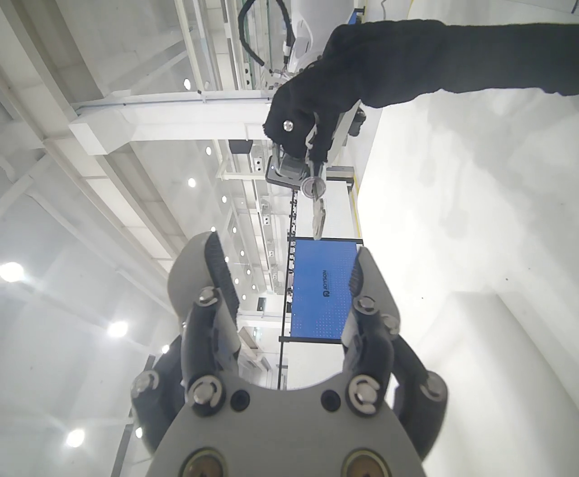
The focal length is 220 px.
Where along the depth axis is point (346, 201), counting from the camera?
131.3in.
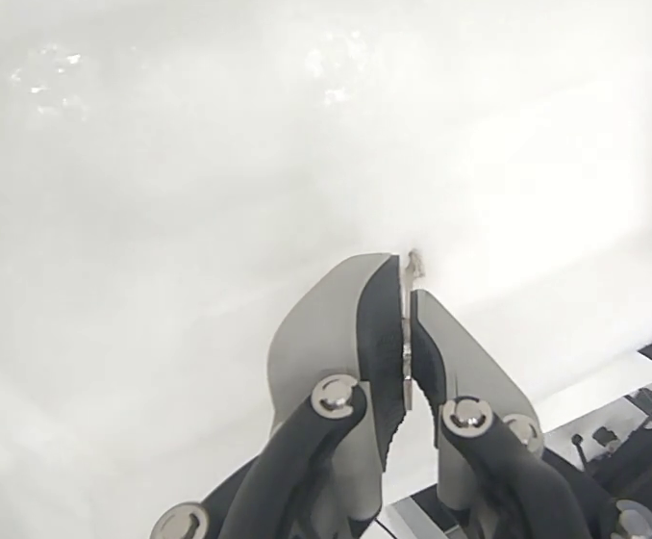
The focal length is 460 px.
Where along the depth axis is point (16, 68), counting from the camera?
4.2in.
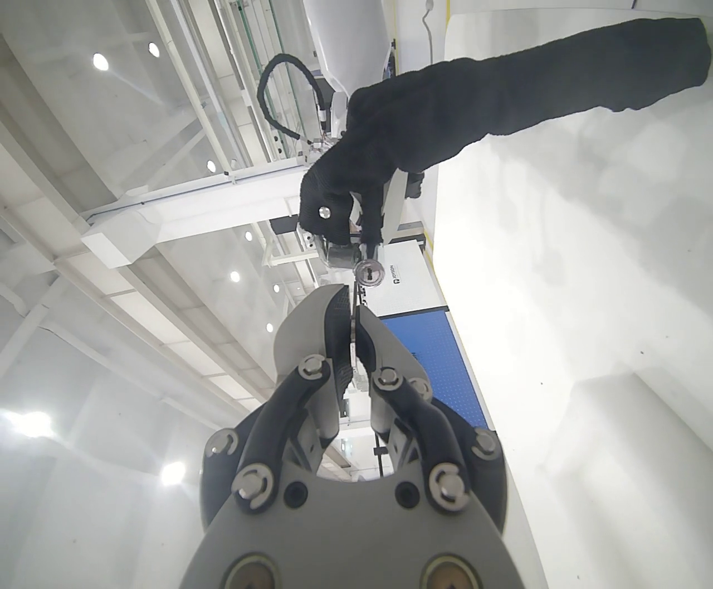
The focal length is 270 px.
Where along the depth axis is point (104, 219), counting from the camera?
138.8in.
